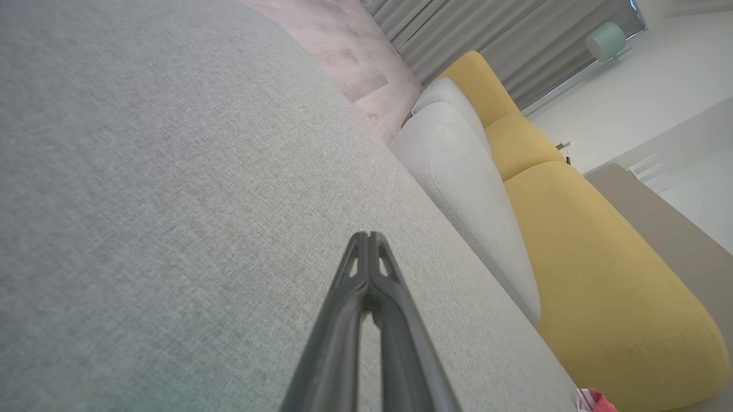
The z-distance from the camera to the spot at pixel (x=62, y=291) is 90 millimetres.
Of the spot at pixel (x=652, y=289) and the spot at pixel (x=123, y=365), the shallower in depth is the spot at pixel (x=123, y=365).
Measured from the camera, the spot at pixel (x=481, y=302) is 324 millimetres away.
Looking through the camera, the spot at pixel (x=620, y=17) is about 2582 millimetres away.
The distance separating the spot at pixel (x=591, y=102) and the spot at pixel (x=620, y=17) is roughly 1265 millimetres.
